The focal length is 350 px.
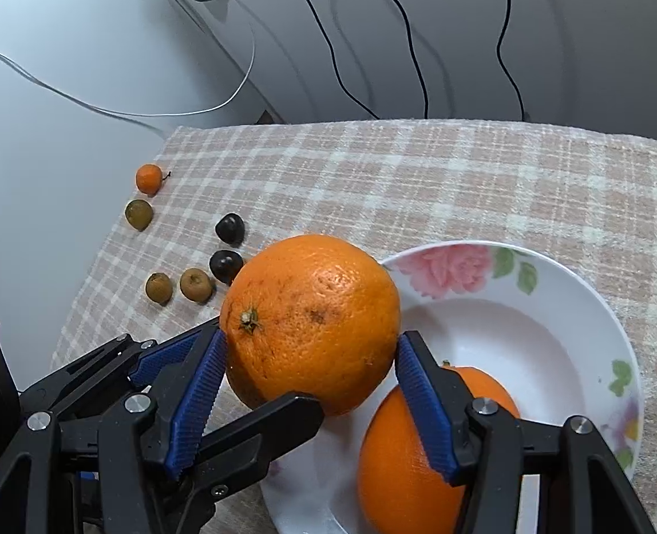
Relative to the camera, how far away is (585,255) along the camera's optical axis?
0.522 feet

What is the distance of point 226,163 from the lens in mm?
347

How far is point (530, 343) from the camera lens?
0.146 metres

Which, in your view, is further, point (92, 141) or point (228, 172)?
point (92, 141)

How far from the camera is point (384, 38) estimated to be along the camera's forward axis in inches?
14.79

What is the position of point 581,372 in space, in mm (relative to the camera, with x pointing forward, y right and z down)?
(122, 112, 48)

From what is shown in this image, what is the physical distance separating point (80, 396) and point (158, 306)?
0.187 m

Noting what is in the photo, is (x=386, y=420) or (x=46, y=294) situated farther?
(x=46, y=294)

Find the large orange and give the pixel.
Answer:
(313,321)

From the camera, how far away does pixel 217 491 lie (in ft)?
0.265

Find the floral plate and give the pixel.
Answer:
(614, 337)

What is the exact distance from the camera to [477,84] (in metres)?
0.379

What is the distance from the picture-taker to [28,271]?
333 mm

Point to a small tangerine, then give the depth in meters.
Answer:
(150, 178), 0.380 meters

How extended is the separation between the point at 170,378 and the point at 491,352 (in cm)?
14.4

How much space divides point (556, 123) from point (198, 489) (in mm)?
505

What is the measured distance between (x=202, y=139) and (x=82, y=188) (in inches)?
7.15

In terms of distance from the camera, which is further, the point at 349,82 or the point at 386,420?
the point at 349,82

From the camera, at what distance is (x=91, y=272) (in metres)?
0.394

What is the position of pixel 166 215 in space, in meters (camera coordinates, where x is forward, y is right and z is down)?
(0.362, -0.181, -0.056)

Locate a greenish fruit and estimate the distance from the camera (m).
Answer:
(139, 213), 0.361 m
